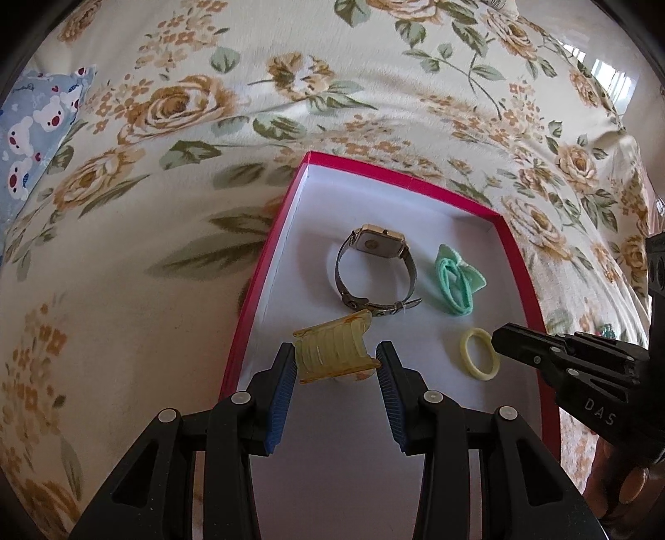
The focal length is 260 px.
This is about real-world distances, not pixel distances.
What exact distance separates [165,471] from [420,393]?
0.084 meters

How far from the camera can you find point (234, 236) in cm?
16.9

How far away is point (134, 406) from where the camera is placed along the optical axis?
0.331 feet

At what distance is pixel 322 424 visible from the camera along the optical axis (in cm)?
12.0

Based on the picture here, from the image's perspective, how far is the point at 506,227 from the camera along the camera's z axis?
0.724ft

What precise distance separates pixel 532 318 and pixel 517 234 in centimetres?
13.3

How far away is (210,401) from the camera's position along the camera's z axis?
11.3 centimetres

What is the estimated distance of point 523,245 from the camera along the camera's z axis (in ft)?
0.802

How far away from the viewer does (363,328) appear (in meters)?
0.117

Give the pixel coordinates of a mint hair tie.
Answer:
(455,281)

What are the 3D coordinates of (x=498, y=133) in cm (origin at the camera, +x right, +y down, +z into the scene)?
(32.4, -30.5, 37.2)

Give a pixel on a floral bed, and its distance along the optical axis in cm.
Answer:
[166, 166], 21.6 cm

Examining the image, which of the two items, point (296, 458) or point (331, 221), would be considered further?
point (331, 221)

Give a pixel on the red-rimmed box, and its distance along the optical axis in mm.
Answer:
[266, 266], 140 mm

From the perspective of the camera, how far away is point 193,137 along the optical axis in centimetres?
24.1

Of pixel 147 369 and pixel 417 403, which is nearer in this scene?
pixel 417 403

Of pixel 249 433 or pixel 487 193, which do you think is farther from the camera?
pixel 487 193

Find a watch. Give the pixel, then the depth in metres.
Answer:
(376, 270), 0.180 metres

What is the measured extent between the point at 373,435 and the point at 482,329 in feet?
0.365

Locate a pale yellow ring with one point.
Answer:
(480, 353)

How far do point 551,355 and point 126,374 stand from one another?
10.03 inches

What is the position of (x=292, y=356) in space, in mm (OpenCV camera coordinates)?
(-20, 32, 110)

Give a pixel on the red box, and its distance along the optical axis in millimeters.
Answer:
(520, 266), 194 millimeters
